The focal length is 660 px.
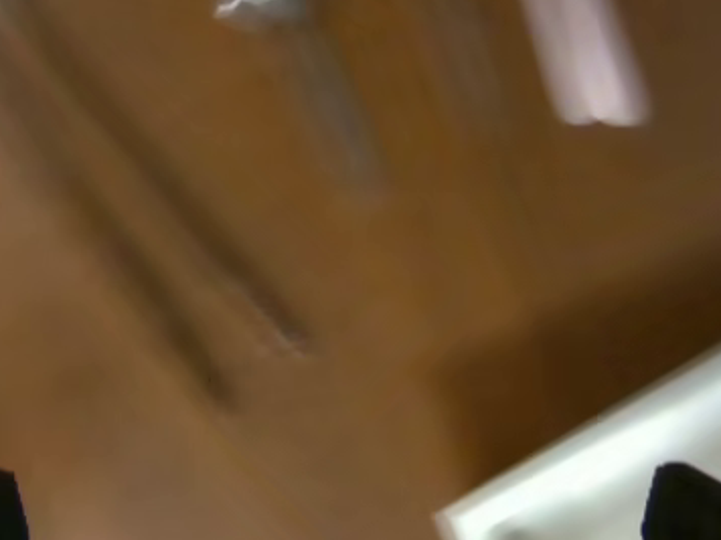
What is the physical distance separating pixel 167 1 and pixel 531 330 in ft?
0.744

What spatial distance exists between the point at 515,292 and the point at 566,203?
0.173 feet

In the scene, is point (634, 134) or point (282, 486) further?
point (634, 134)

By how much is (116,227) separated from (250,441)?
10.9 centimetres

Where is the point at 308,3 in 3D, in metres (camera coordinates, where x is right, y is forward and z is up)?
(-0.023, 0.293, 0.120)

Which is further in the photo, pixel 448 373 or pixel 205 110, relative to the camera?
pixel 448 373

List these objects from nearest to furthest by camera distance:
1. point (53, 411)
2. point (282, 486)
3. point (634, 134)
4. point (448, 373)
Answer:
point (53, 411) < point (282, 486) < point (448, 373) < point (634, 134)

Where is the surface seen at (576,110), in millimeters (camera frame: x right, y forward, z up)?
(109, 335, 81)

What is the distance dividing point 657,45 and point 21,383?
348mm

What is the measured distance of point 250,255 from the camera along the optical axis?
287 millimetres

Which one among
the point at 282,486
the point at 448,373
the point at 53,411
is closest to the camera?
the point at 53,411

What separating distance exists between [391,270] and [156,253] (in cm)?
10.5

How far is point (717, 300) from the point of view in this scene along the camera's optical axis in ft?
1.191

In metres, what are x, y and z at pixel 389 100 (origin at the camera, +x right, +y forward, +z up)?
(0.013, 0.305, 0.079)

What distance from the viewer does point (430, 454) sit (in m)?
0.313

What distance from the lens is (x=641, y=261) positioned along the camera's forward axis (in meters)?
0.348

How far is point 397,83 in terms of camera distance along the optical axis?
0.306 metres

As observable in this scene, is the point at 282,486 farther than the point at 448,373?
No

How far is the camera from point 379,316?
30.5cm

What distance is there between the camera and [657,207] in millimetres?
351

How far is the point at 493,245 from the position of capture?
12.66 inches

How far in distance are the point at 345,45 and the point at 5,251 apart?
17.0cm

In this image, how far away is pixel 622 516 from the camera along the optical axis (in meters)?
0.344
